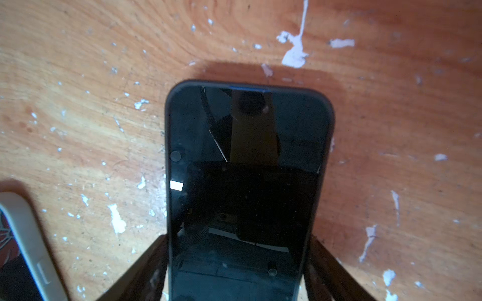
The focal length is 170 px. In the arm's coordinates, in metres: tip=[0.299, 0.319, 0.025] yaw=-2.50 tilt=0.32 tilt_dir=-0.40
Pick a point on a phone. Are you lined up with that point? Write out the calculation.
Phone: pixel (251, 221)
Where the gripper would land: (233, 242)
Gap right in the image ≈ 0.010 m
Gap up in the image ≈ 0.015 m
Image right, in the arm's axes = (cos(yaw), sin(yaw)) = (cos(-2.50), sin(-2.50)) = (-0.801, -0.598)
Image up, in the arm's axes = (-sin(yaw), cos(yaw)) = (0.598, -0.801)
Move = gap right × image right + gap up × image up = 0.010 × (-0.801, -0.598) + 0.015 × (0.598, -0.801) = (0.001, -0.018) m
Goal = tip + move = (0.299, 0.319) + (0.001, -0.018) = (0.300, 0.301) m
Length of the move = √(0.001² + (-0.018)²) = 0.018 m
Lined up (within 0.02 m)? 0.018 < 0.02, so yes
